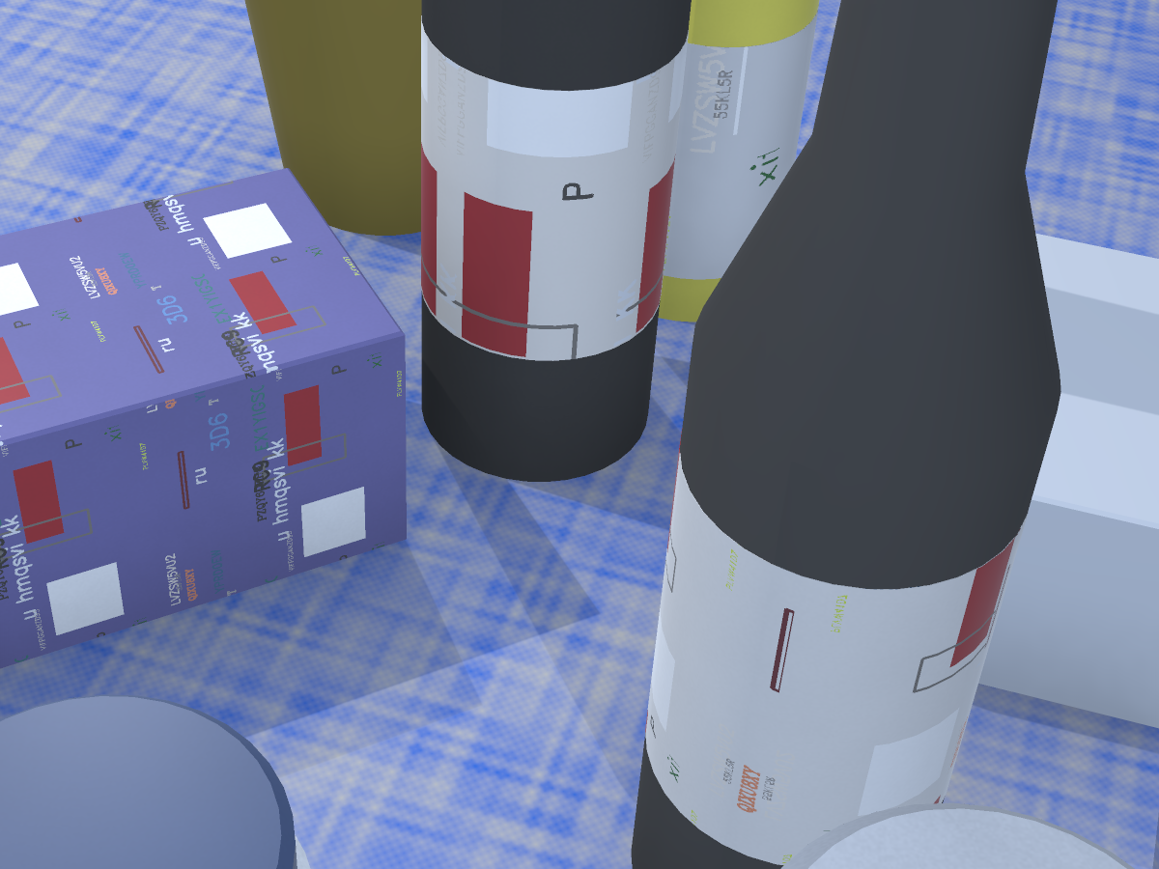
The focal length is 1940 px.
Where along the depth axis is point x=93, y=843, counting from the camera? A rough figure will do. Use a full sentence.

The camera is separated from point x=93, y=843 by 286 millimeters.

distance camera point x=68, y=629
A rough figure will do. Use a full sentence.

From the lens, point x=68, y=629 is about 437 millimeters away.

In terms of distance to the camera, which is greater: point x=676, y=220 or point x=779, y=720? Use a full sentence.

In this photo, of point x=676, y=220 and point x=779, y=720, the more distant one is point x=676, y=220.

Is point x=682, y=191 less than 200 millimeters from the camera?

No

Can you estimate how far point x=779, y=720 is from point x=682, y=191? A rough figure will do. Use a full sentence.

Point x=779, y=720 lies at a distance from point x=682, y=191 of about 213 millimeters.

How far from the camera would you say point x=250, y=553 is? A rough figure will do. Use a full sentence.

The camera sees point x=250, y=553 at a depth of 450 millimeters.

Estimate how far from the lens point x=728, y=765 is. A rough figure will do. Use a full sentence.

The range from the camera to point x=728, y=765 is 348 millimeters.

